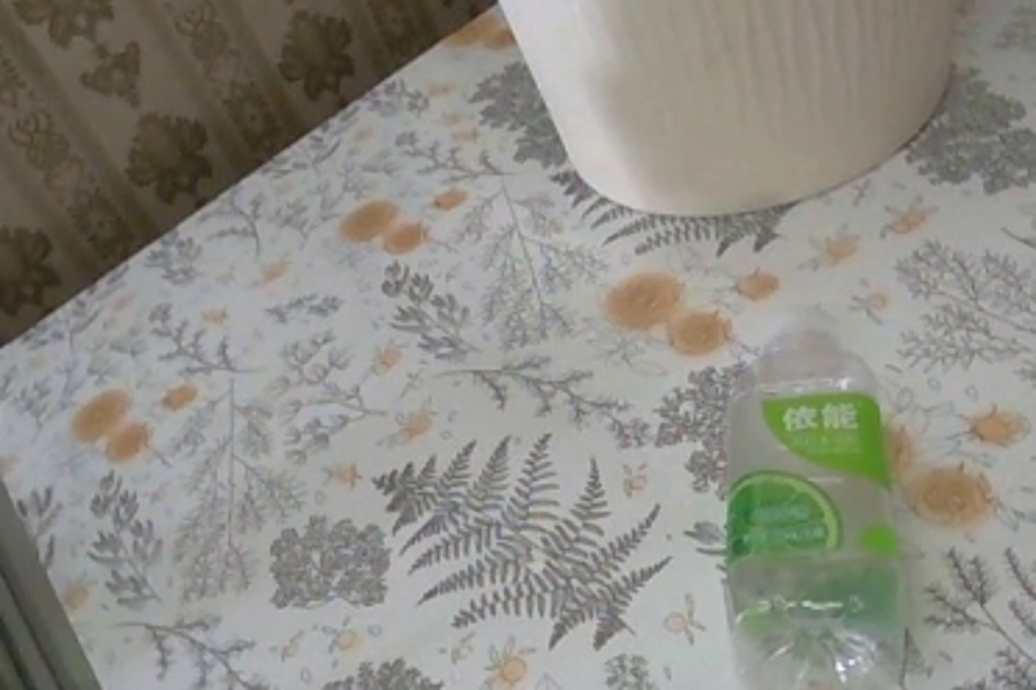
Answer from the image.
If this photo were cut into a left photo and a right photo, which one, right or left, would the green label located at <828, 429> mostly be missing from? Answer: Left.
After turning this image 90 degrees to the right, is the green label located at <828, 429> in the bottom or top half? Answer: Bottom.
